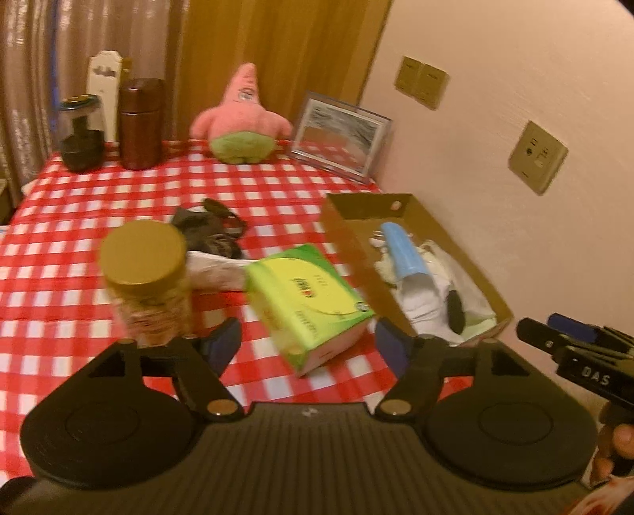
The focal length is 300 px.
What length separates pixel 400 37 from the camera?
1.886 feet

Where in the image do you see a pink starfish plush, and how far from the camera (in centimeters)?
(239, 118), 58.0 centimeters

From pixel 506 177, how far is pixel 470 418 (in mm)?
474

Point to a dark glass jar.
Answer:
(81, 134)

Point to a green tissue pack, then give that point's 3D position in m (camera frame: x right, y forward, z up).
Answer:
(307,305), at (-0.001, 0.310, -0.058)

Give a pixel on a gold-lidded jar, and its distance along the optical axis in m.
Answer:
(146, 277), 0.234 m

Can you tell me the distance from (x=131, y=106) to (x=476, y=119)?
0.67m

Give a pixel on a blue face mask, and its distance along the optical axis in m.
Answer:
[403,249], 0.424 m

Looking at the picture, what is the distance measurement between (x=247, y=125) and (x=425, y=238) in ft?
1.46

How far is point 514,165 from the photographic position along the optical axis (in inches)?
14.53

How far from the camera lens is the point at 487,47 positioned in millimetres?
363

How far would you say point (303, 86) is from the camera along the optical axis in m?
0.71

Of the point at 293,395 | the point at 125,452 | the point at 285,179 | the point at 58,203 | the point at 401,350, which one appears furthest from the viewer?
the point at 285,179

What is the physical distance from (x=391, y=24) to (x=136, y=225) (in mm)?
771

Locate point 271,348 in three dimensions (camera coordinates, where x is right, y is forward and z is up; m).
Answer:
(-0.046, 0.352, -0.121)

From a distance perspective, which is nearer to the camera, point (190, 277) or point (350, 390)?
point (350, 390)

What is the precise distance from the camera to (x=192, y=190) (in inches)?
21.72

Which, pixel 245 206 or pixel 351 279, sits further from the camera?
pixel 245 206

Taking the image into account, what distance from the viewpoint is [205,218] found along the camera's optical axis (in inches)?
17.34

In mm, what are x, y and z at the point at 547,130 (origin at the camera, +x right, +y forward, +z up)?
(356, 304, 178)

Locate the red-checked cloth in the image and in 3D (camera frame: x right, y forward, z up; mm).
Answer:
[118, 197], at (-371, 486, 103)

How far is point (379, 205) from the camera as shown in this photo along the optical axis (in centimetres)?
58.7

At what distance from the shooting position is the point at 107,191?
49.1 centimetres
